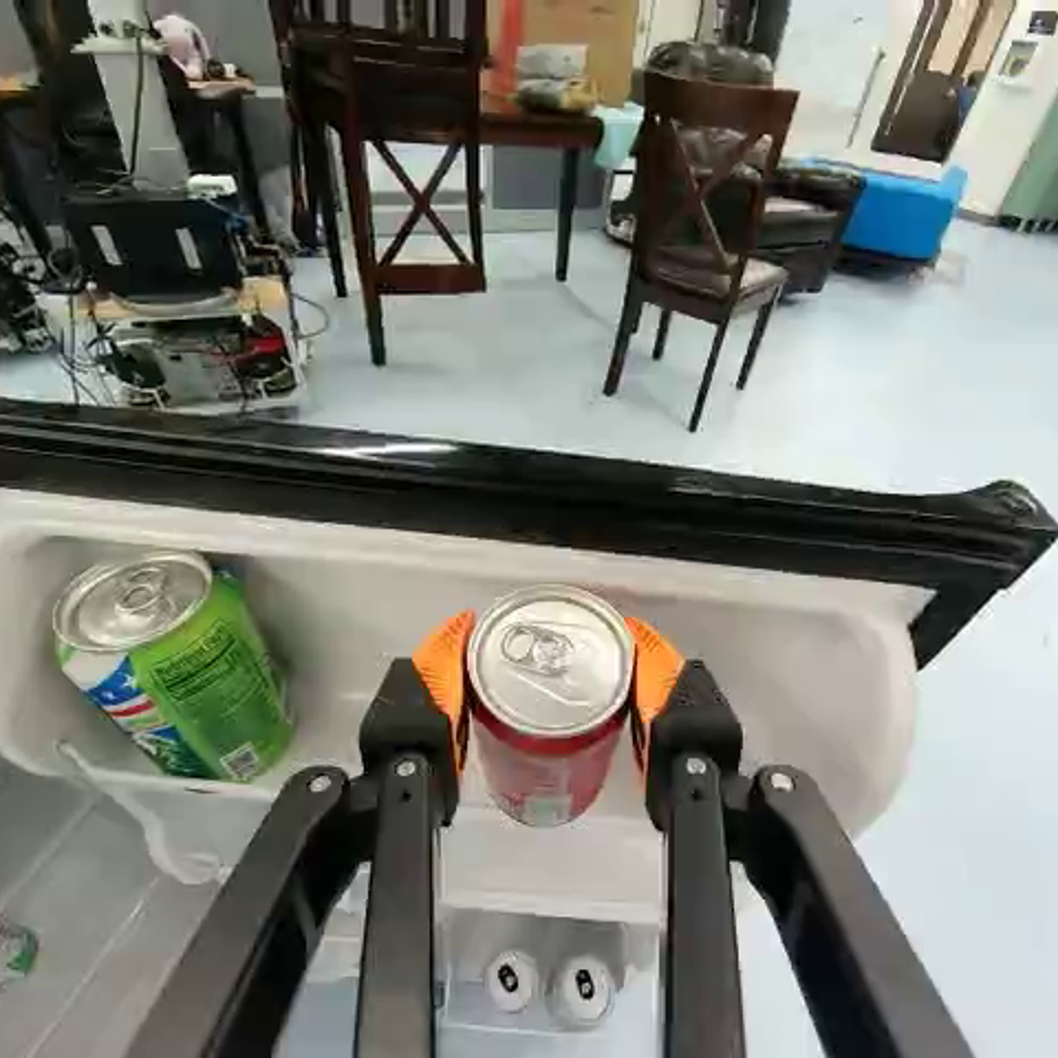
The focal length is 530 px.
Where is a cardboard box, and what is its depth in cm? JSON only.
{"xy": [596, 27], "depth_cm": 174.6}
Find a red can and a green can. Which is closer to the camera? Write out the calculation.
Red can: pixel (552, 649), depth ~ 15.1 cm
Green can: pixel (162, 644), depth ~ 19.7 cm
Compare the depths: 15.1 < 19.7
Closer: red can
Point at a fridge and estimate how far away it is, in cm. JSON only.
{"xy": [816, 560], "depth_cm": 21.8}
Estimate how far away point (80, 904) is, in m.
0.47
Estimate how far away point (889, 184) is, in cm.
289.0
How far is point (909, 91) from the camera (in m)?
4.94
